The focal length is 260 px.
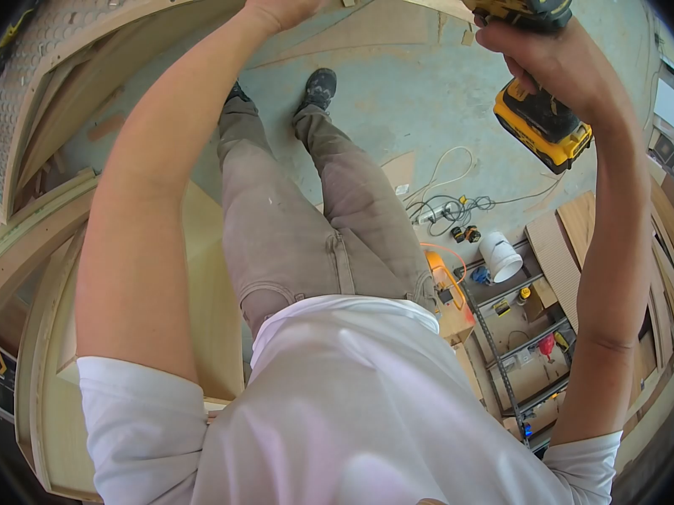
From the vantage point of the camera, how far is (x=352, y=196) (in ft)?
1.72

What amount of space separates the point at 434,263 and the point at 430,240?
188 millimetres

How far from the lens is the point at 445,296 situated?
5.231 ft

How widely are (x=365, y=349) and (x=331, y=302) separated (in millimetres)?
151

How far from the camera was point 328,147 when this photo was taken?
680 mm

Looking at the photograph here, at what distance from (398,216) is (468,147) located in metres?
1.02

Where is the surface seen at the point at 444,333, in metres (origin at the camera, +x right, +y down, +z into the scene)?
(0.711, 0.537, 1.561)

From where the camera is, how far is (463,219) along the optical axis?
5.206 feet

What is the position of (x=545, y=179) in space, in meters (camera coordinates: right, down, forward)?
(1.624, -0.561, 1.472)

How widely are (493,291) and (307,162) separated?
216.9 cm

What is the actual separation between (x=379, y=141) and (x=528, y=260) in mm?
2017

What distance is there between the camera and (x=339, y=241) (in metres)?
0.46

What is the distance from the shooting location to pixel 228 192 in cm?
50.8

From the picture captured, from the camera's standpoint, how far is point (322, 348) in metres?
0.26

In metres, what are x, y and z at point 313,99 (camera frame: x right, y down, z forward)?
(-0.084, -0.545, 0.804)

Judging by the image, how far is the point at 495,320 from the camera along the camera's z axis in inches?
78.35

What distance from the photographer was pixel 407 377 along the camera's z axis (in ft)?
0.69

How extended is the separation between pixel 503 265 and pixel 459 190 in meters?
0.69
